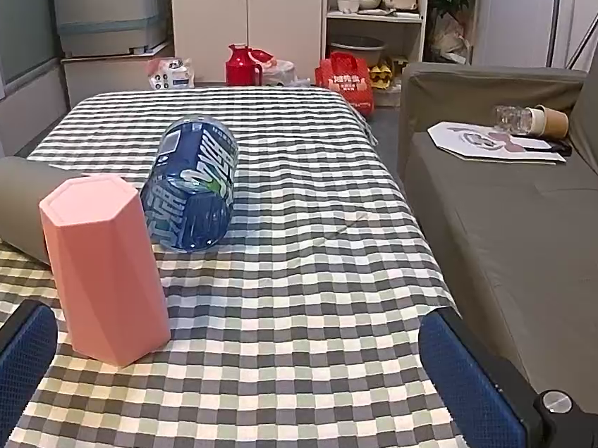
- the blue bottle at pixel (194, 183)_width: 6.1 cm.
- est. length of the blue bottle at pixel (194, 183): 10.8 cm.
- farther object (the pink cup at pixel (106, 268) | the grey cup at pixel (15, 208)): The grey cup.
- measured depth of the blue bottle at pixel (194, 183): 28.9 cm.
